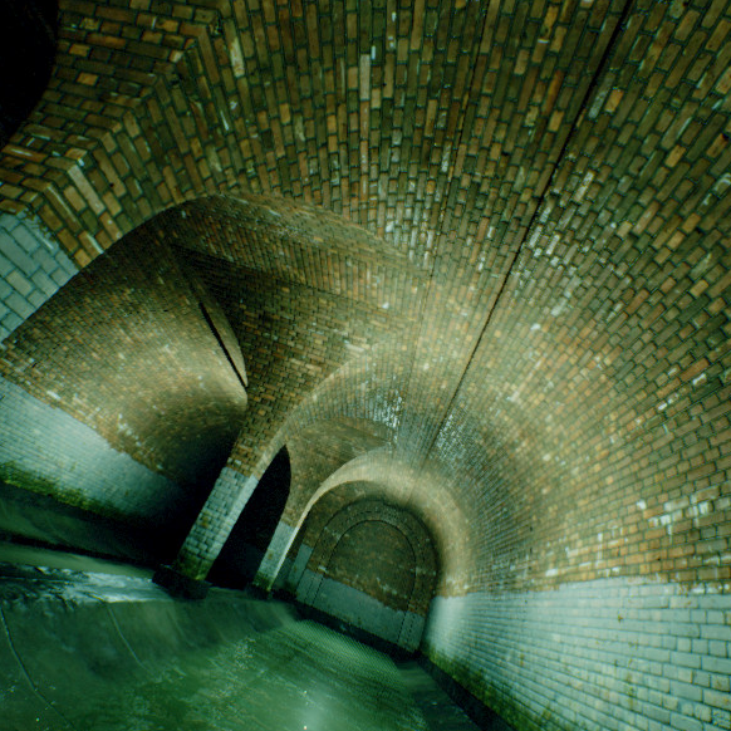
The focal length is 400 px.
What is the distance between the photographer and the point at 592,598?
13.4 feet

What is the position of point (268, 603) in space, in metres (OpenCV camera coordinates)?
(-2.38, 5.83, 9.62)

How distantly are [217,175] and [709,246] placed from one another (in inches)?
145

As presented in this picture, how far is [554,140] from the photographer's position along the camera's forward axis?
3.18 meters

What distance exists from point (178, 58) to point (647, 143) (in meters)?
3.20

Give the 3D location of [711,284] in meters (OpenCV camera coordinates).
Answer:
(2.54, -0.59, 2.96)

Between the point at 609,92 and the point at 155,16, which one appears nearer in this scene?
the point at 155,16

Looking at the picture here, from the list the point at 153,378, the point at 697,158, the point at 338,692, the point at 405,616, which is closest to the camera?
the point at 697,158

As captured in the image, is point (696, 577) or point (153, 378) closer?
point (696, 577)

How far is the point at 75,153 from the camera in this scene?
7.74 feet

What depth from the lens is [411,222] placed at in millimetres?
4341

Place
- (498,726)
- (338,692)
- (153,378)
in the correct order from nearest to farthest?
(498,726) → (338,692) → (153,378)

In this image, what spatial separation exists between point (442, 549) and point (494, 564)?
5.84 meters

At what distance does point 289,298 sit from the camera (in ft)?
20.8

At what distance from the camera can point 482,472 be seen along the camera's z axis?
806 cm

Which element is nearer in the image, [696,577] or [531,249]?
[696,577]

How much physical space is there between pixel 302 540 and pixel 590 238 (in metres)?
14.3

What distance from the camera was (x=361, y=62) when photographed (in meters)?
3.06

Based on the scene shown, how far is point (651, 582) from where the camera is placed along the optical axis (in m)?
3.31

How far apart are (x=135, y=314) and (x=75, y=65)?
6.60m

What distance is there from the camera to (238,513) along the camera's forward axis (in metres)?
6.45

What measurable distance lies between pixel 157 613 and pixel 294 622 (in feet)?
26.2

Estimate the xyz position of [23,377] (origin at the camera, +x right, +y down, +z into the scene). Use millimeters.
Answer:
(-6464, 244, 7606)
